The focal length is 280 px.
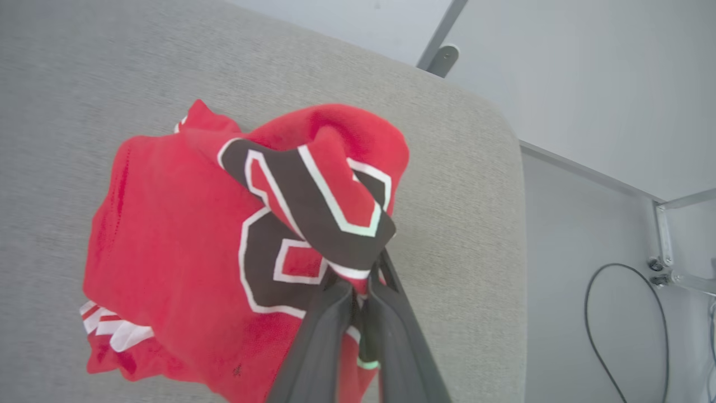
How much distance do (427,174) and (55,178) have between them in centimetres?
30.8

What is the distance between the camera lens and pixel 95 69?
0.731 ft

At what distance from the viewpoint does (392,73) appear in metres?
0.327

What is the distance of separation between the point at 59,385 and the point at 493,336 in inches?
13.08

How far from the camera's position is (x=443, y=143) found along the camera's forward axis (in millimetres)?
313

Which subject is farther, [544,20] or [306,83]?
[544,20]

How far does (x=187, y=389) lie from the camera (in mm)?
183

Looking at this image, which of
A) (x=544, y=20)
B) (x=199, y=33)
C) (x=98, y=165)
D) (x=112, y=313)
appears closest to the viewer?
(x=112, y=313)

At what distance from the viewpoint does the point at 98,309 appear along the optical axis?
16.4 cm

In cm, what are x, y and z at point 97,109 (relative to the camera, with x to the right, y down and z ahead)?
(-20.6, -7.3, 21.3)

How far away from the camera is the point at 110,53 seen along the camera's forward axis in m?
0.232

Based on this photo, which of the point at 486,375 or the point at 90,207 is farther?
the point at 486,375

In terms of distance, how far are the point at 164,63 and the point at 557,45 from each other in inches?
24.42

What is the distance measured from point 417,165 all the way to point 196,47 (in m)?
0.243

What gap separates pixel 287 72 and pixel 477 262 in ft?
0.888

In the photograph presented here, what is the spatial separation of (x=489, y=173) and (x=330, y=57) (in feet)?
0.735

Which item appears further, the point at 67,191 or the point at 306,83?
the point at 306,83

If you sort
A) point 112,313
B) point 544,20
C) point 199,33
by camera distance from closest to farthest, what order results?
1. point 112,313
2. point 199,33
3. point 544,20

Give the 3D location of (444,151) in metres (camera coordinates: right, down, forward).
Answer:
(0.099, -0.055, 0.308)

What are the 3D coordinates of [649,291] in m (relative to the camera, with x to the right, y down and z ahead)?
(0.806, 0.246, 0.724)

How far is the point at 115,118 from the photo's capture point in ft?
0.705

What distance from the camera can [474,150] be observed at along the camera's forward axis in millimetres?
326

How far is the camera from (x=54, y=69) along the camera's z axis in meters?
0.214
